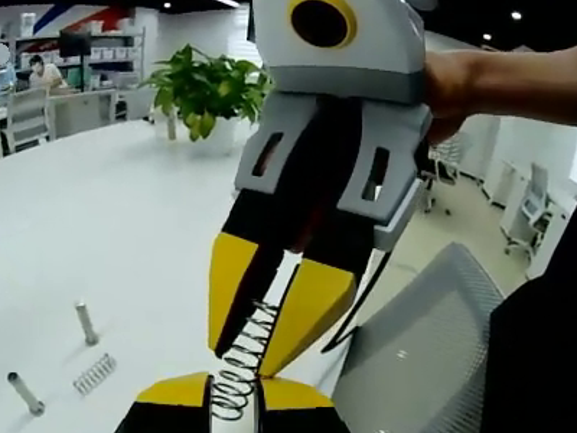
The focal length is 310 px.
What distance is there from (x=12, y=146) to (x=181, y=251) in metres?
2.812

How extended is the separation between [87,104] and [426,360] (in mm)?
3253

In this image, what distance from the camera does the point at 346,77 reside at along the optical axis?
127 millimetres

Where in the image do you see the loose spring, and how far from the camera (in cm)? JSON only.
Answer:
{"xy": [93, 375], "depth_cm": 22.1}

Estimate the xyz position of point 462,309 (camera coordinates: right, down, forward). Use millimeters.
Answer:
(162, 80, 237)

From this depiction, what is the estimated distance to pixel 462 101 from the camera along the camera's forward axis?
0.578ft

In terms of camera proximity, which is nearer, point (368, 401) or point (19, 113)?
point (368, 401)

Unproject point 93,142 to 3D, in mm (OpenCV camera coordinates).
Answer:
(-707, -290, 935)

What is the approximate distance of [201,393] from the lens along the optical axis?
8.2 centimetres

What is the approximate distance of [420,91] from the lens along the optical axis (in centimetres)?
12.6

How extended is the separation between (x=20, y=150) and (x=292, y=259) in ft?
9.694

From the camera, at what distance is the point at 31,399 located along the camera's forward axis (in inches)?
6.09

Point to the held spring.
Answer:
(244, 362)

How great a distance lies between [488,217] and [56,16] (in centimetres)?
786.1

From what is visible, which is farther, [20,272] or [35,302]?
[20,272]

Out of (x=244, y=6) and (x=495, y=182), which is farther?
(x=244, y=6)

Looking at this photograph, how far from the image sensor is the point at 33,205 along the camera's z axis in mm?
477

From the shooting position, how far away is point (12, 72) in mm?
2434

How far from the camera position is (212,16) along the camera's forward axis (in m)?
5.575
